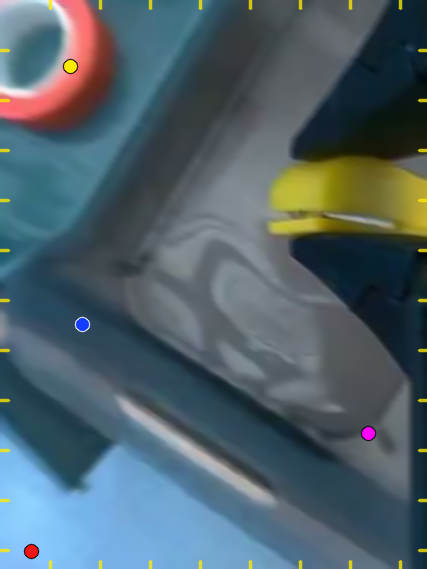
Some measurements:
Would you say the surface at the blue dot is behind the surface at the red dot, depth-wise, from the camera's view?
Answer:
no
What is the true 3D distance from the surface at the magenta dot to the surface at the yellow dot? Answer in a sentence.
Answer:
The distance is about 0.186 m.
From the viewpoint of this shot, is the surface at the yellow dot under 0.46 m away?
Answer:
yes
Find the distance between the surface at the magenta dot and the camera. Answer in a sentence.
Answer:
The camera is 0.200 m from the surface at the magenta dot.
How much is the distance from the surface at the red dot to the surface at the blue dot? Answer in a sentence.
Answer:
I get 0.110 m.
